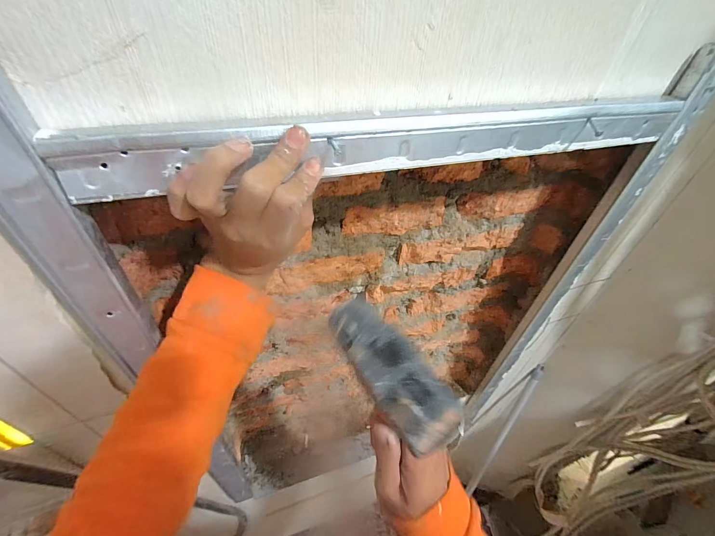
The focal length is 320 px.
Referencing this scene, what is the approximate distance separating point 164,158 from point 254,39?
88 mm

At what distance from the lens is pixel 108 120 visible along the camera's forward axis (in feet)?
0.617

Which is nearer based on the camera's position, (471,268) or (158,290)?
(158,290)

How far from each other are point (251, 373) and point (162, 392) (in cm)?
27.4

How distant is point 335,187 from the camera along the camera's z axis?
345mm

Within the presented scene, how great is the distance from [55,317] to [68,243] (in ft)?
0.311

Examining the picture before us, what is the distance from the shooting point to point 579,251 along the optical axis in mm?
448

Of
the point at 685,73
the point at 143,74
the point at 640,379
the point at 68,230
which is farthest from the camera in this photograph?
the point at 640,379

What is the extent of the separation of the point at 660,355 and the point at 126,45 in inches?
36.43

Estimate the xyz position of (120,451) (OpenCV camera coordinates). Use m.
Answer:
(-0.176, 0.136, 0.240)

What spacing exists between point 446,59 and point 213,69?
6.16 inches

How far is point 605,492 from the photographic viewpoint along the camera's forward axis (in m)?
1.125

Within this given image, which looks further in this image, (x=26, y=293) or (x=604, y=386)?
(x=604, y=386)

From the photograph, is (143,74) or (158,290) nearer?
(143,74)

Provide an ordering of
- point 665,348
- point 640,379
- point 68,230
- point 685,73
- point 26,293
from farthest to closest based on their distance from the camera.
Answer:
point 640,379 → point 665,348 → point 685,73 → point 26,293 → point 68,230

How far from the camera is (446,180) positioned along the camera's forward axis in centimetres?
39.7

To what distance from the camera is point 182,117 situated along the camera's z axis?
20.0 cm

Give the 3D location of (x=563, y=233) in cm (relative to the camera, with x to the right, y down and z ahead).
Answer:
(31.3, -5.2, 49.0)

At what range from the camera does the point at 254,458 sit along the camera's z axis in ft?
2.108

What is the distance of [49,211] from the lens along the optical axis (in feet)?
0.628

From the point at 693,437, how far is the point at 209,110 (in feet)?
4.223

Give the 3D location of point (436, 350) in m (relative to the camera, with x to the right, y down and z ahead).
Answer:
(0.166, 0.173, 0.682)

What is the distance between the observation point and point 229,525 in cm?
93.7
